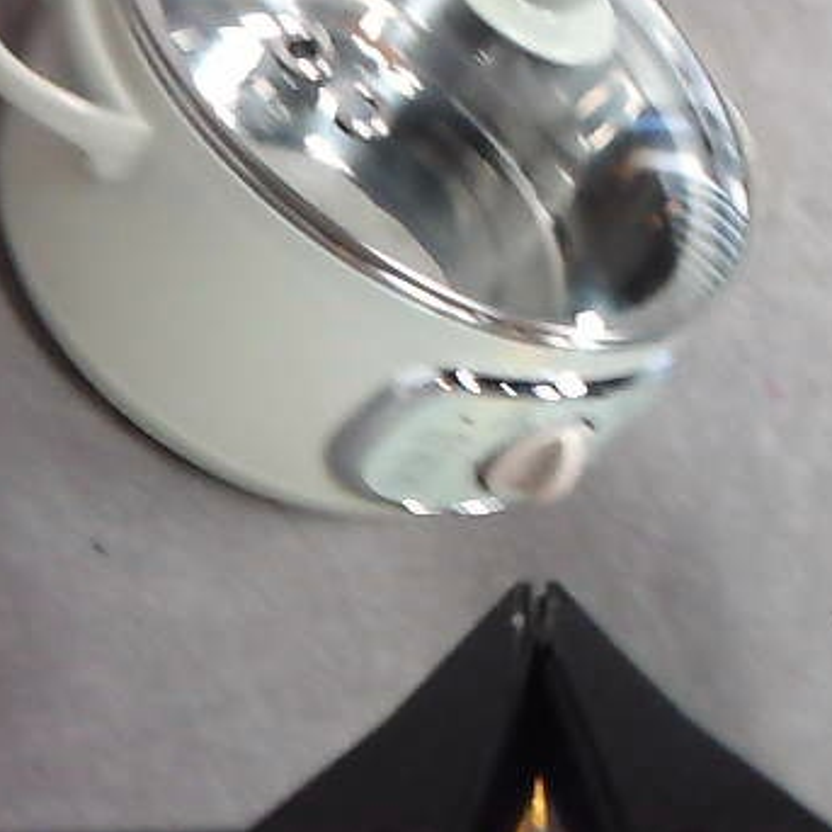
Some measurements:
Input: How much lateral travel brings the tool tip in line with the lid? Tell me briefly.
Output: From here, 0.037 meters to the left.
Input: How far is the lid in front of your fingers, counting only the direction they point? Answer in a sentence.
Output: That'd be 0.376 meters.
